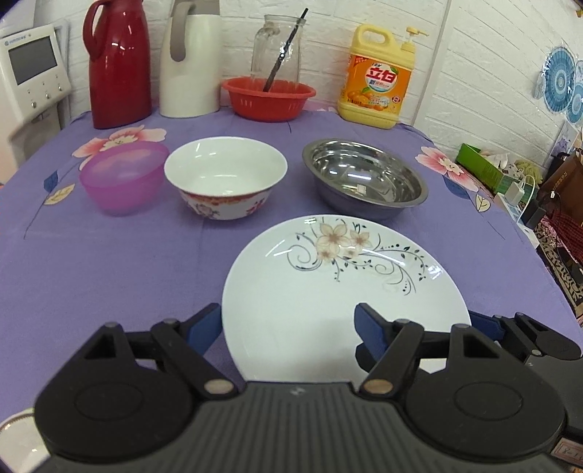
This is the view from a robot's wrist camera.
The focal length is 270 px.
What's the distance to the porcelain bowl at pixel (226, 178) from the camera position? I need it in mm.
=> About 276 millimetres.
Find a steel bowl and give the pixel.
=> (364, 182)
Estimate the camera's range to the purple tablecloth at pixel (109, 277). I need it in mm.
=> About 179 millimetres.
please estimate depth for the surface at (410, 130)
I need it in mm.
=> About 607 millimetres.
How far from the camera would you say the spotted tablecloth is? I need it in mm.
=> Can't see any spotted tablecloth.
